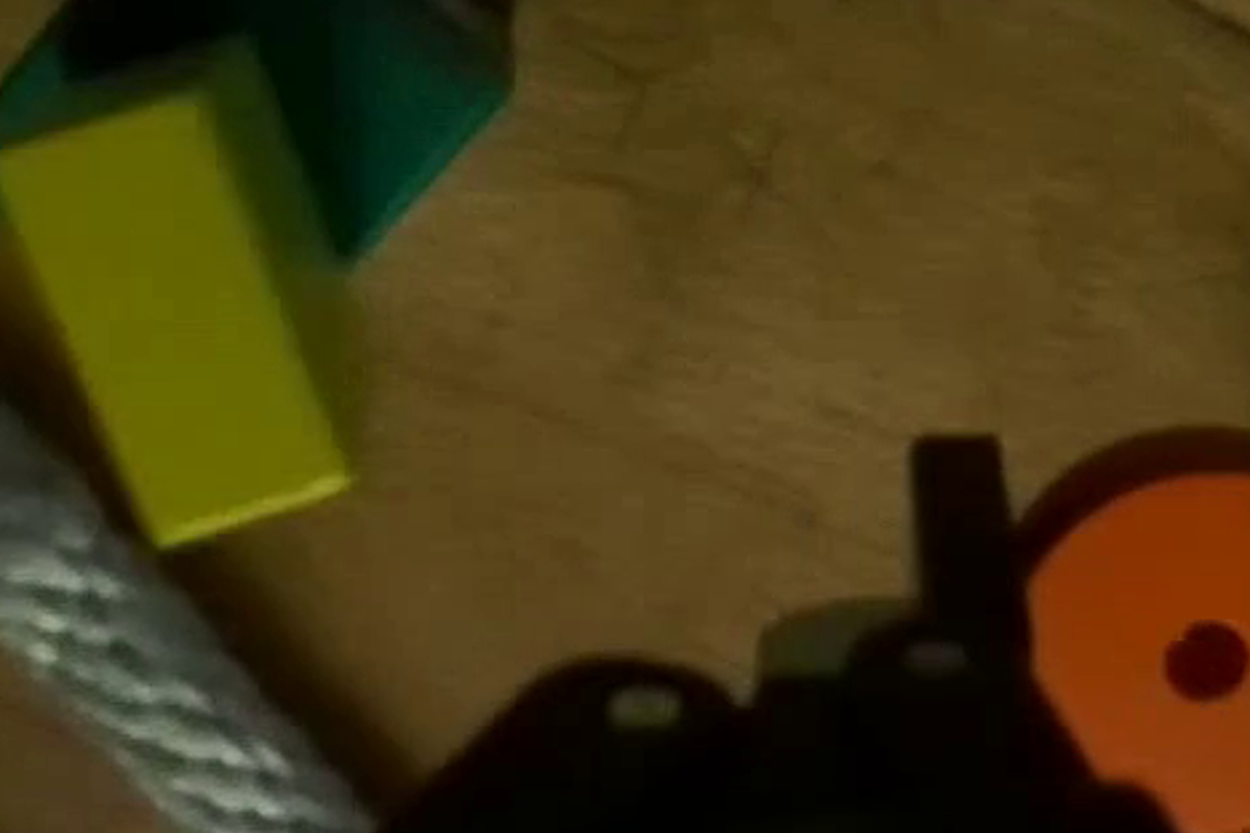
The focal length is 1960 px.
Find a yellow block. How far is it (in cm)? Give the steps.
Position in the image: (150, 196)
Edges: (110, 85), (275, 511)
Size in the image = sqrt((275 - 110)^2 + (511 - 85)^2) = 457 px
Physical size ≈ 3.7 cm
Distance = focal length * physical size / size in the image = 1960 * 3.7 / 457 = 15.9 cm
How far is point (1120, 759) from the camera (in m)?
0.17
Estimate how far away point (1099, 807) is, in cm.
10.2
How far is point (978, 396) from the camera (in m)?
0.25
